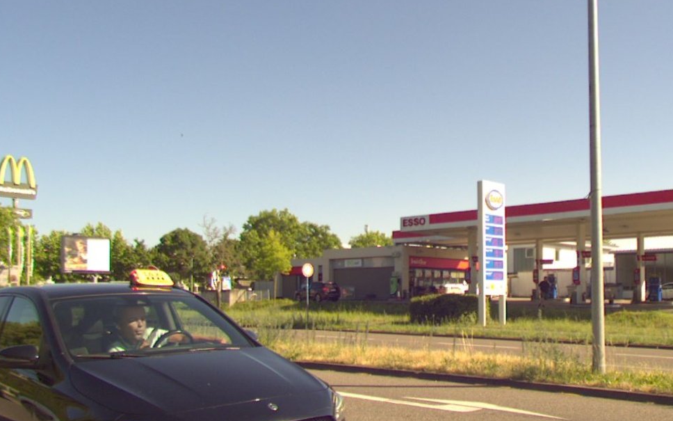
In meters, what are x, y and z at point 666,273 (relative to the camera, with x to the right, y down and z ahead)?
(27.33, 4.92, 54.82)

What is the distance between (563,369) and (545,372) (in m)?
0.27

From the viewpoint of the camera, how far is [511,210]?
39504mm

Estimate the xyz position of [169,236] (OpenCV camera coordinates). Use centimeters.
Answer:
(-1734, 274, 7532)

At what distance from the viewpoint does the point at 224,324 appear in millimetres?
5644

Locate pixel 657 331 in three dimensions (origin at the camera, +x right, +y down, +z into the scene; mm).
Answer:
(12647, 4589, 25945)

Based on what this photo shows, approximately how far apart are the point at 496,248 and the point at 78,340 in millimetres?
27139

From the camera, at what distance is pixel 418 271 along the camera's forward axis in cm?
5618

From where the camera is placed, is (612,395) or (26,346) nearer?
(26,346)

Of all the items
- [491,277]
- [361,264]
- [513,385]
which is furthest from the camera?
[361,264]

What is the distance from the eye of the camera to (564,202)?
37.1m

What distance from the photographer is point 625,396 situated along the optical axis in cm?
832

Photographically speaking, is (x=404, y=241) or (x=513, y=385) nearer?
(x=513, y=385)

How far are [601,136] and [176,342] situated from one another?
21.6ft

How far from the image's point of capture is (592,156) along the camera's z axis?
960 centimetres

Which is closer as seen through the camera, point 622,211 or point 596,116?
point 596,116

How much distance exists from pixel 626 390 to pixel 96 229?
233 ft

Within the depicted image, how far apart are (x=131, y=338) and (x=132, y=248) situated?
223 ft

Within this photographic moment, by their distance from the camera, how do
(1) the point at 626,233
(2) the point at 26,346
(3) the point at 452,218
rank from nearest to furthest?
(2) the point at 26,346 → (3) the point at 452,218 → (1) the point at 626,233

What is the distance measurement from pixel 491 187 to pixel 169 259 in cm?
5176

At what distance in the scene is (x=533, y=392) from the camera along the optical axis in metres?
9.07

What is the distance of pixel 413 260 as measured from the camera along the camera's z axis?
5548 centimetres

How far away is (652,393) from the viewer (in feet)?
26.6
